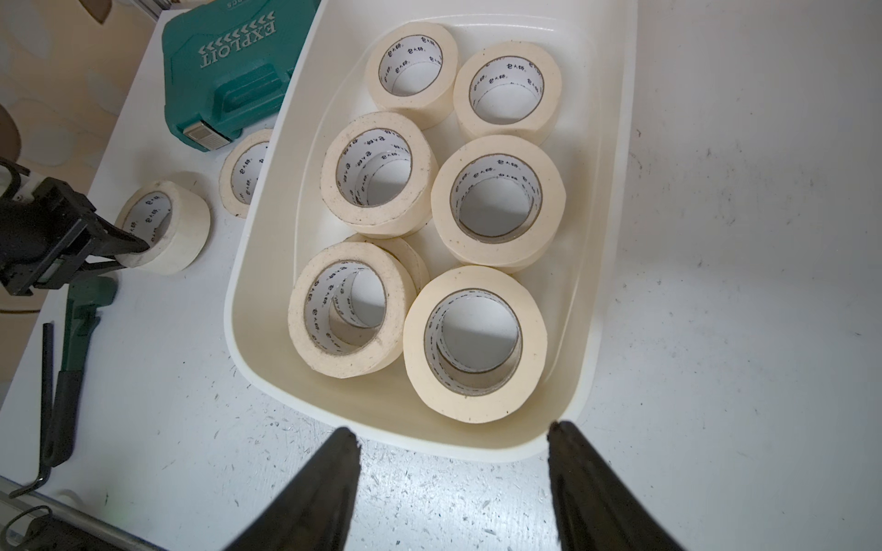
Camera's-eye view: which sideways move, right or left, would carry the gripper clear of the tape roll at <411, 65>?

right

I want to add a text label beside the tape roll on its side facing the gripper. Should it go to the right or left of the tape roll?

right

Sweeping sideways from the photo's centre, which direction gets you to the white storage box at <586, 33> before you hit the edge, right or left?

right

